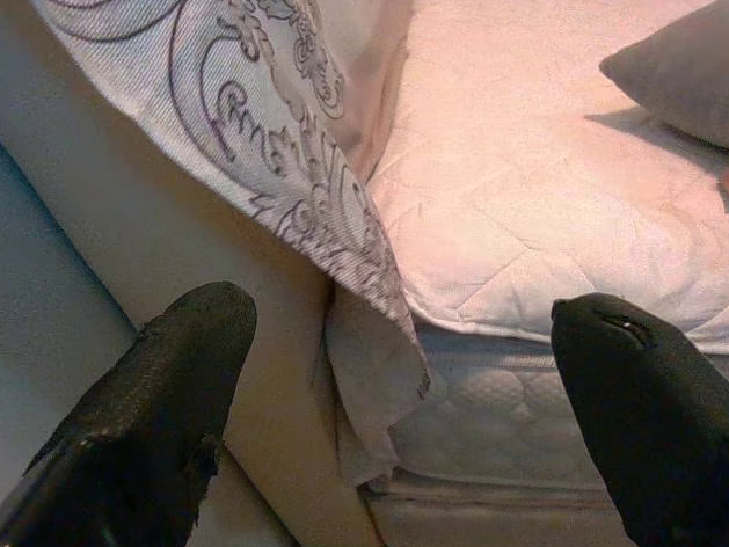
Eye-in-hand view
Q: how far away is the surface at (488, 241) from the camera in this shot
I need it in cm. Format: JSON
A: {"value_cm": 43.6}
Q: how far away is the surface at (658, 71) from the camera in this shot
I need it in cm. Format: JSON
A: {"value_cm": 46.6}
Q: how far away is the surface at (370, 126) from the camera in this shot
I need it in cm. Format: JSON
A: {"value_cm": 61.3}
Q: how far away is the surface at (365, 110) from the camera in this shot
I need it in cm. Format: JSON
A: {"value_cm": 62.0}
Q: how far away is the surface at (661, 219) from the camera in this shot
I need it in cm. Format: JSON
A: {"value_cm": 43.7}
Q: how far away is the surface at (665, 90) from the camera in this shot
I need it in cm. Format: JSON
A: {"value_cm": 46.2}
